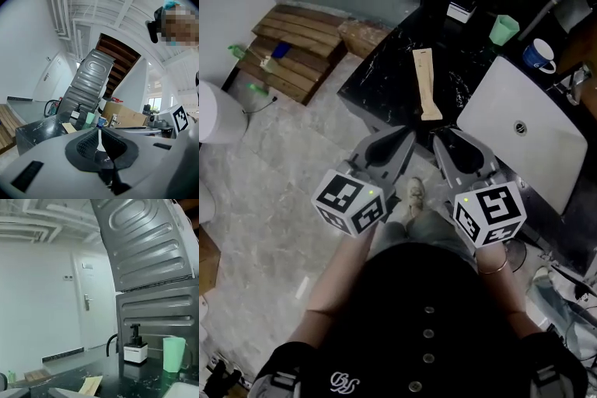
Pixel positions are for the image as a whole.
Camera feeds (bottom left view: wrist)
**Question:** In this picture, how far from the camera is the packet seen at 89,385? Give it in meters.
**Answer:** 0.27m.

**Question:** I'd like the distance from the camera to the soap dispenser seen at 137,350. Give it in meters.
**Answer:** 0.43m.

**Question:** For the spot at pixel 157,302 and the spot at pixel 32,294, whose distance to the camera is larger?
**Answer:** The spot at pixel 32,294.

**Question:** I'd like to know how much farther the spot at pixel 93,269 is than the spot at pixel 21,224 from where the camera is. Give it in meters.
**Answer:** 1.30m.

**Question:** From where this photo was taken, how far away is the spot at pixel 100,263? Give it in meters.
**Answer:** 3.13m.

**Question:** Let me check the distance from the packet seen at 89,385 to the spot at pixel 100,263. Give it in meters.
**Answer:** 3.04m.

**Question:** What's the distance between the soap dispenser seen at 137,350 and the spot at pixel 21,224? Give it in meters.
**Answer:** 2.17m.

